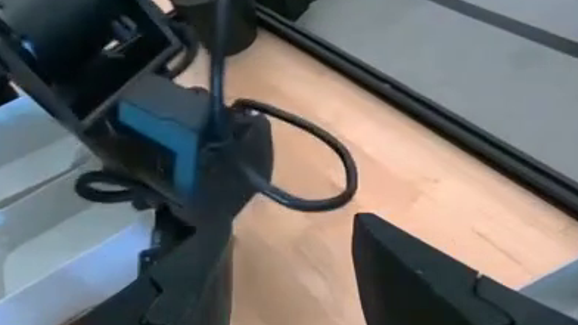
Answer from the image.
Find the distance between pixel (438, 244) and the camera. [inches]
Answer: 16.8 inches.
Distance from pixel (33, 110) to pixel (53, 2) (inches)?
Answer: Close to 16.3 inches.
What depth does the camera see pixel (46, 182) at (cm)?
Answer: I'd estimate 49.1 centimetres.
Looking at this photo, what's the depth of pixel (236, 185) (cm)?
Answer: 25.7 centimetres or so.
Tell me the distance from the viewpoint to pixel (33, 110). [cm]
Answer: I'd estimate 57.5 centimetres.
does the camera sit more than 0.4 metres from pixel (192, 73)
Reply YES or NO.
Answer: YES
